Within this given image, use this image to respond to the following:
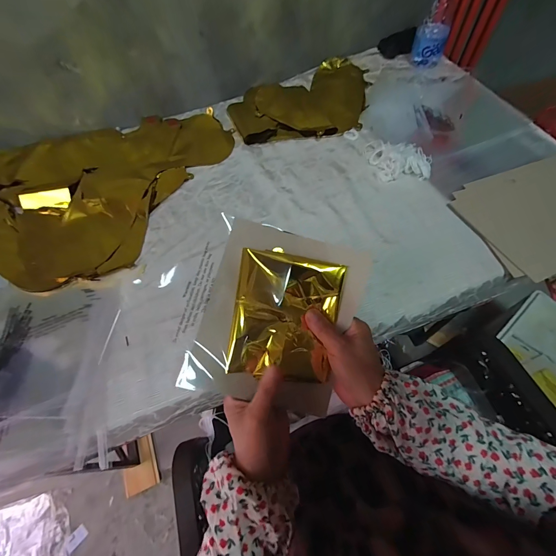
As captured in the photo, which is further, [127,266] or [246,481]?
[127,266]

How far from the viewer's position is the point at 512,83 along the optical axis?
100.4 cm

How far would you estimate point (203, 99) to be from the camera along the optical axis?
646mm

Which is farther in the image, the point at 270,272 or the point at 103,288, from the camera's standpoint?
the point at 103,288

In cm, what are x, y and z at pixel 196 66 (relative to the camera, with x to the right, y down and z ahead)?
(-16.2, -42.0, 59.2)

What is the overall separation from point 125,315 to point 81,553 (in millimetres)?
956

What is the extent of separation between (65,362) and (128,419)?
0.125 metres

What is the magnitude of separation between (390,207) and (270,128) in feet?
0.987

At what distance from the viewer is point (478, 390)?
1.688ft

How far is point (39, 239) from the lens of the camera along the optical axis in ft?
1.633

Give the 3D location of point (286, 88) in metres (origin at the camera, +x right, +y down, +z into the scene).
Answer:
(0.018, -0.425, 0.669)

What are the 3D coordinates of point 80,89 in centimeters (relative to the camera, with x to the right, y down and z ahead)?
(-37.4, -35.6, 56.5)

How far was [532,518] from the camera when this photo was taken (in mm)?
259

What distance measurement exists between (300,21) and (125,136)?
43.4cm

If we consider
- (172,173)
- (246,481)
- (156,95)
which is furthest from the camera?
(156,95)

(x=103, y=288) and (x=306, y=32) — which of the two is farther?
(x=306, y=32)

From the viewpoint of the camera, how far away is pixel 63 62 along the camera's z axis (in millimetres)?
526

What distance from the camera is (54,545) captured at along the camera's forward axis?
34.71 inches

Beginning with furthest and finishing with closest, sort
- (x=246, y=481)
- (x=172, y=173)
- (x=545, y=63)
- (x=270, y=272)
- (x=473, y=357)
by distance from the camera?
(x=545, y=63) > (x=172, y=173) > (x=473, y=357) > (x=270, y=272) > (x=246, y=481)

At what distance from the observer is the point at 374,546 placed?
0.237 m

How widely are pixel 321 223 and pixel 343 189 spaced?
0.270ft

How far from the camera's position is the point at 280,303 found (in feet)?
1.120

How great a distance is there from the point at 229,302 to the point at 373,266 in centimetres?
21.7
